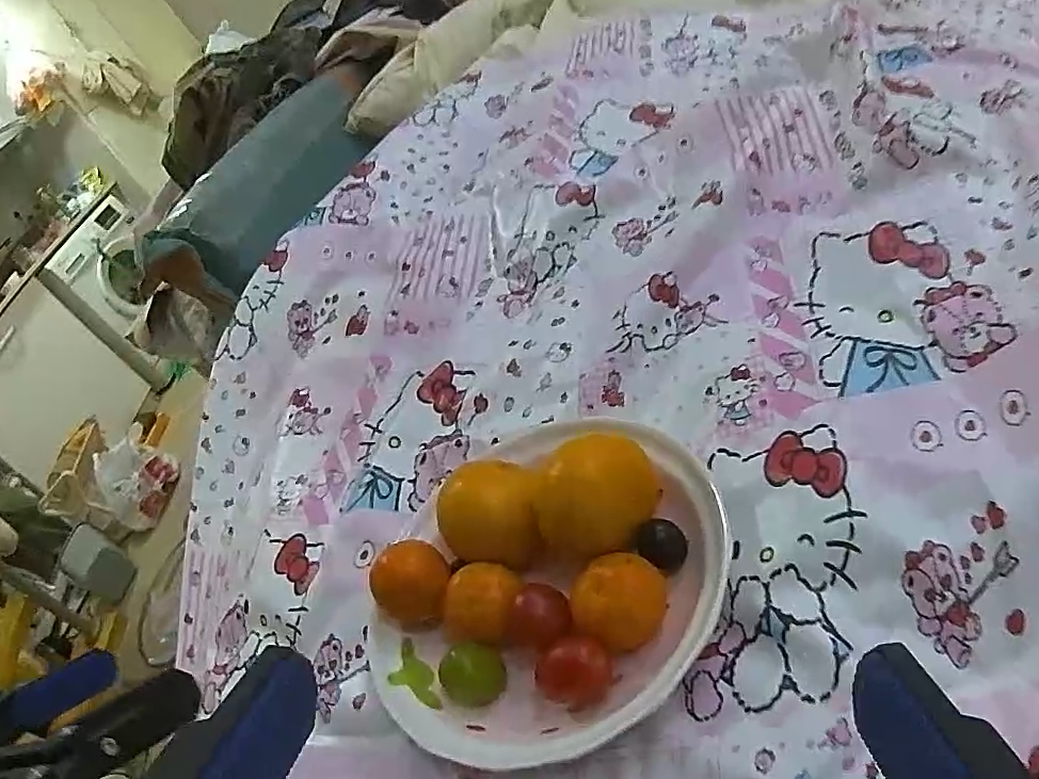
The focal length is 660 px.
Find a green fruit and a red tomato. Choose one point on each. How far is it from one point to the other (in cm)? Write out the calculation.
Green fruit: pixel (470, 671), depth ≈ 30.0 cm
Red tomato: pixel (571, 671), depth ≈ 27.3 cm
Gap across the image ≈ 4.9 cm
Depth gap = 30.0 - 27.3 = 2.7 cm
Straight-line distance = √(gap across the image² + depth gap²) = √(4.9² + 2.7²) = 5.6 cm
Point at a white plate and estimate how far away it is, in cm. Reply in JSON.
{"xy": [524, 730], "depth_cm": 28.2}
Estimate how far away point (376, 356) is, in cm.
52.6
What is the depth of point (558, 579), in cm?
33.7
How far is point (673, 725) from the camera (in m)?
0.26
